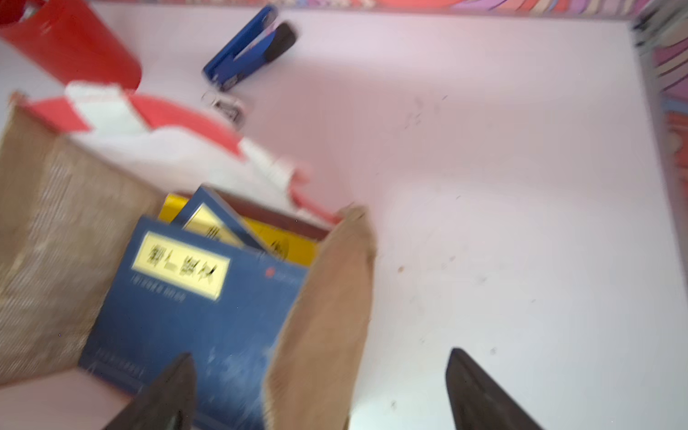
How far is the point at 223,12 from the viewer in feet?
1.665

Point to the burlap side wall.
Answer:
[319, 337]

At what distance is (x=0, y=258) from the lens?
0.623 ft

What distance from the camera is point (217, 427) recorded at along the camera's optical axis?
0.244 meters

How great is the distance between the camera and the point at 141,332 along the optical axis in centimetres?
26.9

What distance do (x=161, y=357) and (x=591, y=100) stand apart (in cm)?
60.3

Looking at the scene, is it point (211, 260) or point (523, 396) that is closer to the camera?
point (211, 260)

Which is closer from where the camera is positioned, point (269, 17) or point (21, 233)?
point (21, 233)

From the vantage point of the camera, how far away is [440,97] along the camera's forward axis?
45.3 centimetres

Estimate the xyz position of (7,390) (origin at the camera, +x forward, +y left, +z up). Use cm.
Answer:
(21.7, 24.9, -12.0)

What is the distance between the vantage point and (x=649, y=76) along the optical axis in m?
0.506

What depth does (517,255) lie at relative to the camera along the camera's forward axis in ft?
1.296

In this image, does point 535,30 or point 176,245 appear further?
point 535,30

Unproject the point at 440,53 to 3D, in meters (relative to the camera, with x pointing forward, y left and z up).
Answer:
(0.473, -0.150, 0.235)

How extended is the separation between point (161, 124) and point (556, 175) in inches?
18.15

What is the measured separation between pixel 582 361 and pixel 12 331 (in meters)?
0.529

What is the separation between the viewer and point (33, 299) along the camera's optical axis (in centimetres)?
21.7

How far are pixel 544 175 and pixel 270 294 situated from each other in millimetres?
382
